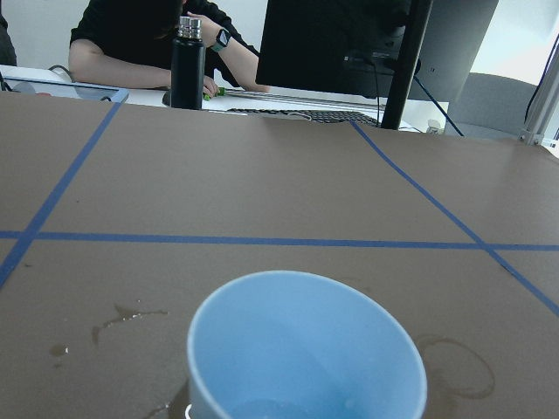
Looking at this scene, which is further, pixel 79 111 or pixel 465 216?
pixel 79 111

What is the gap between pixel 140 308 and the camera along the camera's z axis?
25.2cm

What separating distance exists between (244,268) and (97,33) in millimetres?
1093

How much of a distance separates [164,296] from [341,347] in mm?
136

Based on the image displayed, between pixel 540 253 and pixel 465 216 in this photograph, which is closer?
pixel 540 253

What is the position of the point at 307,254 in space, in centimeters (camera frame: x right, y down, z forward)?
(2.3, 3.9, 33.6)

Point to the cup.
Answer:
(307, 349)

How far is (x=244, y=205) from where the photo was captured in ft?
1.303

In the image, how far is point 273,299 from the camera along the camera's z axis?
0.564 ft

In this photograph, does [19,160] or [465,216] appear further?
[465,216]

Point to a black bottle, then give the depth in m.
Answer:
[187,65], 0.856 m

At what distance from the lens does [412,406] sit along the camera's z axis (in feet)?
0.447

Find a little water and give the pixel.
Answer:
[293,408]

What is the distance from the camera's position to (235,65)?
1.264m

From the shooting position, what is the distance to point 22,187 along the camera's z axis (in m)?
0.363

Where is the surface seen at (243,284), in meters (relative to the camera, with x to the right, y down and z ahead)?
(-0.015, 0.030, 0.161)

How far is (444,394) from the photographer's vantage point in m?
0.228

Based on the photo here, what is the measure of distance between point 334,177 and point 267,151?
10.5 centimetres

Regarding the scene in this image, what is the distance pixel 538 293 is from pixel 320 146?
350 millimetres

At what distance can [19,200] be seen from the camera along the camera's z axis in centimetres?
34.3
